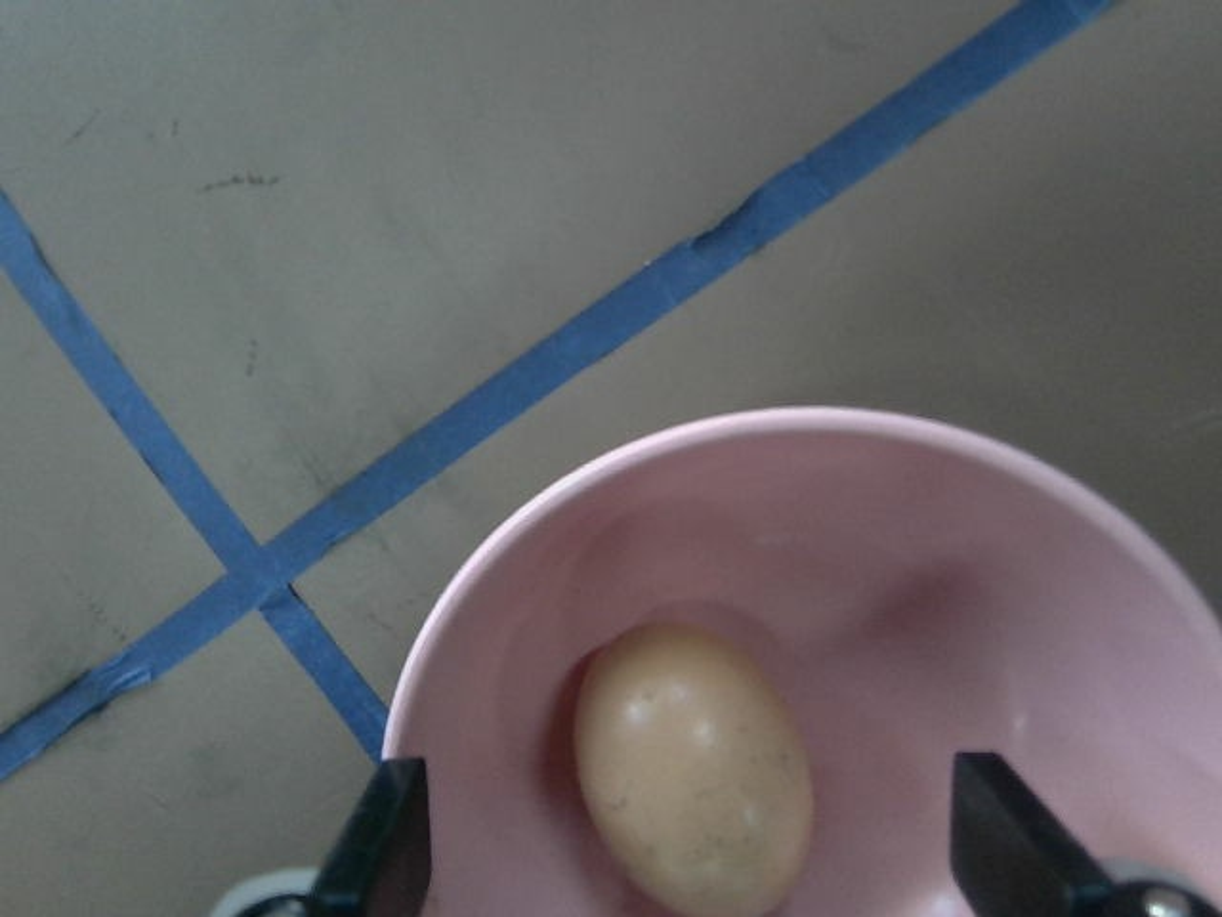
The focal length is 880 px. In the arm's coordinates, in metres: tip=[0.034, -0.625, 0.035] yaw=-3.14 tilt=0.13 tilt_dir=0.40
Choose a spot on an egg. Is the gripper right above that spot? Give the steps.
Egg: pixel (694, 765)
Spot straight below the gripper: (684, 778)
Error right in the picture ≈ 0.002 m
Error up in the picture ≈ 0.003 m
Picture right, in the arm's axes = (cos(yaw), sin(yaw)) = (cos(-3.14), sin(-3.14)) = (-1.000, -0.002)
Picture up, in the arm's axes = (-sin(yaw), cos(yaw)) = (0.002, -1.000)
Move = error right × picture right + error up × picture up = 0.002 × (-1.000, -0.002) + 0.003 × (0.002, -1.000) = (-0.002, -0.003) m
Goal = tip + move = (0.034, -0.625) + (-0.002, -0.003) = (0.032, -0.628) m
Length of the move = √((-0.002)² + (-0.003)²) = 0.004 m
Lined up (within 0.02 m)? 0.004 < 0.02, so yes
